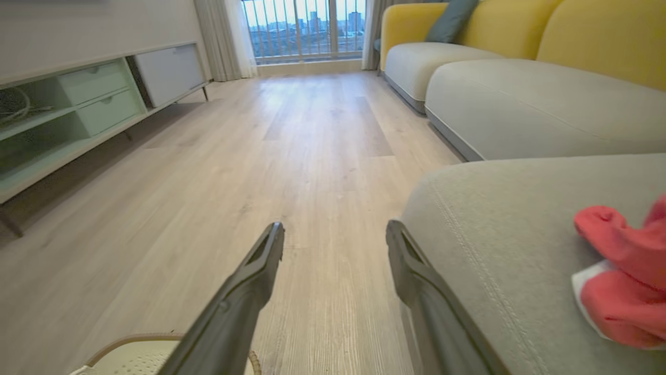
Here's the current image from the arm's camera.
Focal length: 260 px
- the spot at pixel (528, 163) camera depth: 16.8 in.
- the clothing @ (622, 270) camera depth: 7.4 in.
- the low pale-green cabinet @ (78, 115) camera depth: 47.4 in.
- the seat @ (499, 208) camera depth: 13.6 in.
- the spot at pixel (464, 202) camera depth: 15.0 in.
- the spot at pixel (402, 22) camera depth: 101.4 in.
